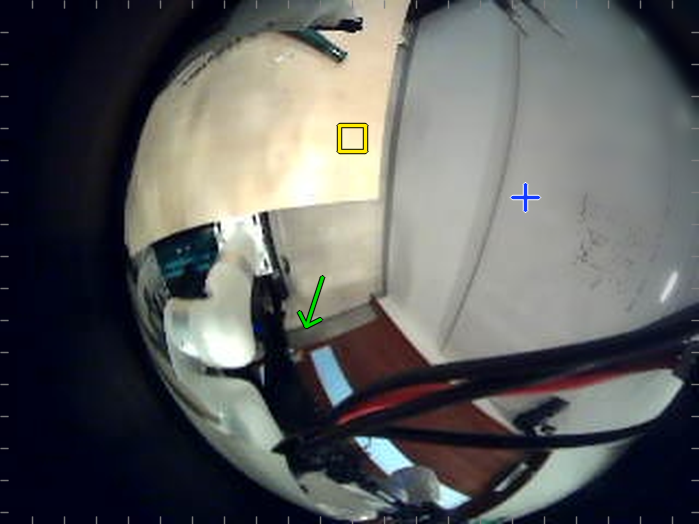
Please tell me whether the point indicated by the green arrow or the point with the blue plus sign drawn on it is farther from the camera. The point indicated by the green arrow.
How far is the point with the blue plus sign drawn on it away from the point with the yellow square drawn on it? 23.3 inches.
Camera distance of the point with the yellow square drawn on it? 13.3 inches.
